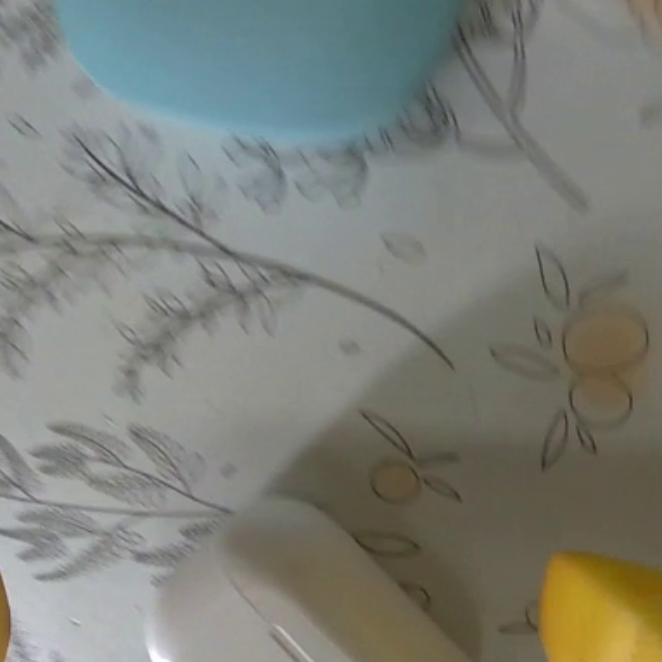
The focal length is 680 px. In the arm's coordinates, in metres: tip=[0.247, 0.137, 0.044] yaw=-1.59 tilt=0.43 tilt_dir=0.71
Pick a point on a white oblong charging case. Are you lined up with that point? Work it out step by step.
White oblong charging case: pixel (282, 636)
Going straight down, the gripper lands at: (309, 531)
Error right in the picture ≈ -0.003 m
Error up in the picture ≈ -0.015 m
Picture right, in the arm's axes = (cos(yaw), sin(yaw)) = (cos(-1.59), sin(-1.59)) = (-0.019, -1.000)
Picture up, in the arm's axes = (-sin(yaw), cos(yaw)) = (1.000, -0.019)
Move = error right * picture right + error up * picture up = -0.003 * (-0.019, -1.000) + (-0.015) * (1.000, -0.019) = (-0.015, 0.003) m
Goal = tip + move = (0.247, 0.137) + (-0.015, 0.003) = (0.232, 0.140) m
Distance to move = sqrt((-0.015)^2 + 0.003^2) = 0.015 m
Lined up (within 0.02 m)? 0.015 < 0.02, so yes
